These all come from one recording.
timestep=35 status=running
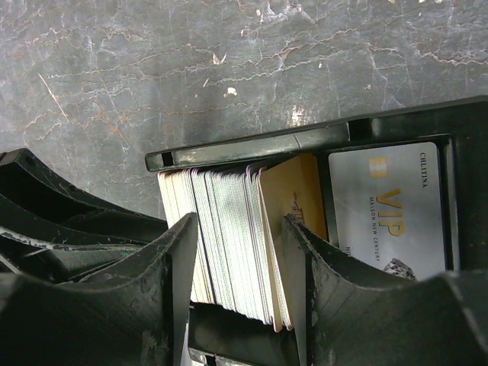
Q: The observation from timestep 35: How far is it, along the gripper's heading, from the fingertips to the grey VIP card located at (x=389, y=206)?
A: 1.2 centimetres
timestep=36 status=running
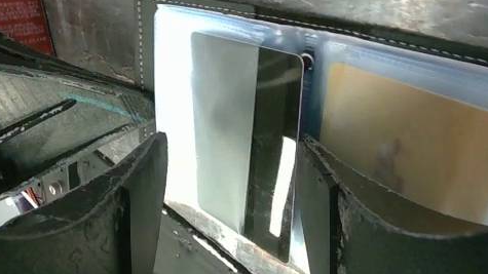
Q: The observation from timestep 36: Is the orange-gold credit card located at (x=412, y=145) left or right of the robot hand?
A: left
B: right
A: B
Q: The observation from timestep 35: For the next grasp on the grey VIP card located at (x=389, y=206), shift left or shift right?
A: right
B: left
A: A
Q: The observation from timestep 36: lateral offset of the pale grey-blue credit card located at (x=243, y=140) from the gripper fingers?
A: 0.5 centimetres right
